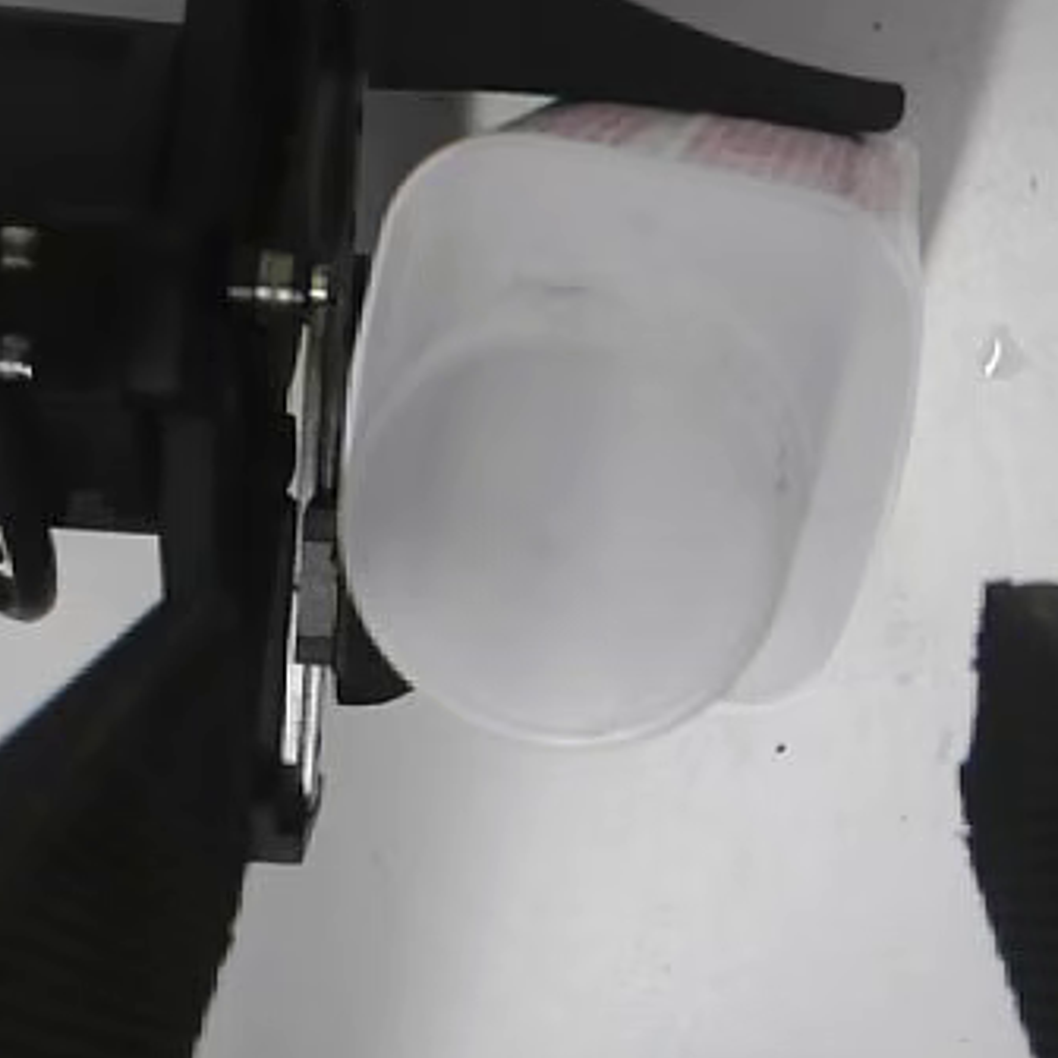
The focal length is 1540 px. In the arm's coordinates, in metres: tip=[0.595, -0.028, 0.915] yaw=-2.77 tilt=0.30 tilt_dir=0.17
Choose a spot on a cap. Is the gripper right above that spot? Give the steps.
Cap: pixel (574, 511)
Spot straight below the gripper: (645, 639)
Error right in the picture ≈ -0.006 m
Error up in the picture ≈ 0.010 m
Picture right, in the arm's axes = (cos(yaw), sin(yaw)) = (cos(-2.77), sin(-2.77)) = (-0.932, -0.363)
Picture up, in the arm's axes = (-sin(yaw), cos(yaw)) = (0.363, -0.932)
Move = error right * picture right + error up * picture up = -0.006 * (-0.932, -0.363) + 0.010 * (0.363, -0.932) = (0.009, -0.007) m
New position = tip + move = (0.595, -0.028) + (0.009, -0.007) = (0.604, -0.035) m
Distance to move = sqrt(0.009^2 + (-0.007)^2) = 0.011 m
Lined up (within 0.02 m)? 0.011 < 0.02, so yes
